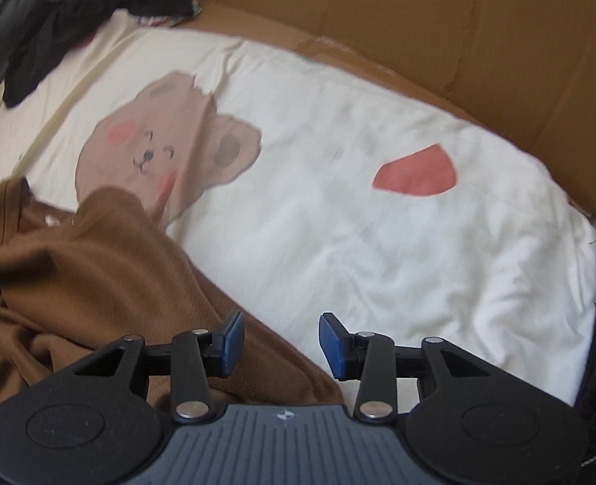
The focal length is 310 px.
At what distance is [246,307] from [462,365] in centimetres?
15.2

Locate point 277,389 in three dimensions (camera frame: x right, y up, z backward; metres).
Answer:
(-0.010, -0.071, -0.140)

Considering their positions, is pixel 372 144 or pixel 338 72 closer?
pixel 372 144

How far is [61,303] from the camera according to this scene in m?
0.165

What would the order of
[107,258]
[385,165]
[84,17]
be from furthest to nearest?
1. [84,17]
2. [385,165]
3. [107,258]

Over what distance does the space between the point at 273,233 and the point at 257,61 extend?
0.775 ft

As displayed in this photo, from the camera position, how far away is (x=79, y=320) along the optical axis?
0.526ft

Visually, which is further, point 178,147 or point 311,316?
point 178,147

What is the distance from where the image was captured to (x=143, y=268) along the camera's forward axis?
0.176m

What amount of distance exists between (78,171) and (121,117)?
3.21 inches

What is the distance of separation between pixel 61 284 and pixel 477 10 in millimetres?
439

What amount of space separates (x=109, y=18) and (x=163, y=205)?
43.7 centimetres

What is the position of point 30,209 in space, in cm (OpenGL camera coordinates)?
(-28.2, 3.6, -23.9)

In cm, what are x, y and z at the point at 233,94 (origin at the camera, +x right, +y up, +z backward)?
(-6.7, 15.7, -30.0)

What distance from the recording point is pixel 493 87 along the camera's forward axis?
0.263 meters

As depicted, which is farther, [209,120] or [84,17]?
[84,17]

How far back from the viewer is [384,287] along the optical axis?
0.206m

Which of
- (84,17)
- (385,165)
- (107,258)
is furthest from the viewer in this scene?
(84,17)

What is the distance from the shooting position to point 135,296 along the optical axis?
16.6cm

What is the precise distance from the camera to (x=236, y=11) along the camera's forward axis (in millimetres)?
472

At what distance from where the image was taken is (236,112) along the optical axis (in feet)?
0.940

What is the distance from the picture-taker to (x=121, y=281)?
17.0 centimetres

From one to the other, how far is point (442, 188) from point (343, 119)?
11.4 cm
